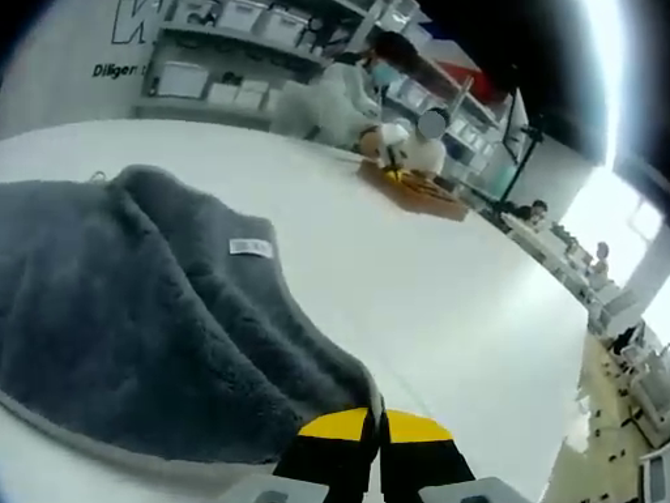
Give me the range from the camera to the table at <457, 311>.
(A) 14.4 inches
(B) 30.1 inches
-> A
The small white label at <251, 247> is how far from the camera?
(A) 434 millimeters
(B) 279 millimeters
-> B
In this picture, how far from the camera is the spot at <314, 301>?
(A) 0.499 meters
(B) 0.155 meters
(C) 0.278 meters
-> C
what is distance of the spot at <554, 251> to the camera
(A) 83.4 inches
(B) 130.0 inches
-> A
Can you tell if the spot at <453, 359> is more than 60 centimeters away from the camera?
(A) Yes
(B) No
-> B
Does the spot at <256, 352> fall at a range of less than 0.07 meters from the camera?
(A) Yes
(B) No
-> B
